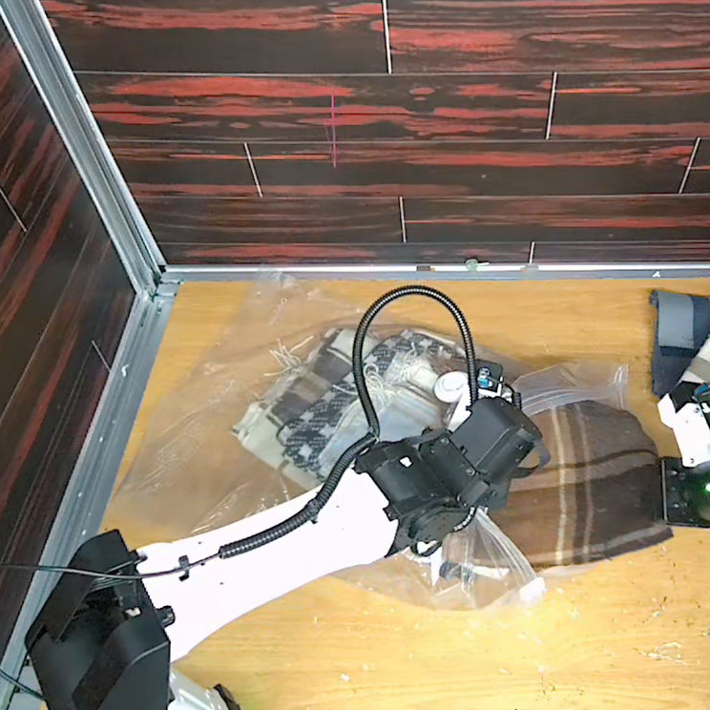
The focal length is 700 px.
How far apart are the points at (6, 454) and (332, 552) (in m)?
0.606
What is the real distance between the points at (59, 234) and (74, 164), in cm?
11.5
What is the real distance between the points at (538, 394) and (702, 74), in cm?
50.6
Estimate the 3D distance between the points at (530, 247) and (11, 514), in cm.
86.6
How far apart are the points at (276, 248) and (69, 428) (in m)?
0.436
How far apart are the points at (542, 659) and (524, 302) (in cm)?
57.5
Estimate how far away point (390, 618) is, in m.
0.862
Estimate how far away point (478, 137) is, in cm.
103.0
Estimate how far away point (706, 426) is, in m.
0.644
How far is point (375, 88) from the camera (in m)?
0.966
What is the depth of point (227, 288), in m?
1.216
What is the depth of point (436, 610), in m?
0.830
